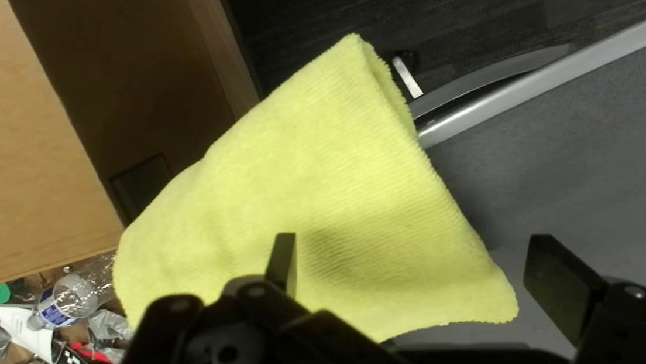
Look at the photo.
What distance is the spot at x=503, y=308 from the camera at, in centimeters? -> Approximately 17.9cm.
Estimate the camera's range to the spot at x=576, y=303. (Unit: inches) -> Approximately 5.0in.
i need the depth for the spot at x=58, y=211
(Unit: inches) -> Approximately 11.9in.
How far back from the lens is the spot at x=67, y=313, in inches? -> Approximately 23.7in.
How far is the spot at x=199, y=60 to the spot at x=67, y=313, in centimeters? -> Approximately 40.4cm.
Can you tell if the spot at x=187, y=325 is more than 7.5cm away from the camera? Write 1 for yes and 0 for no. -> 1
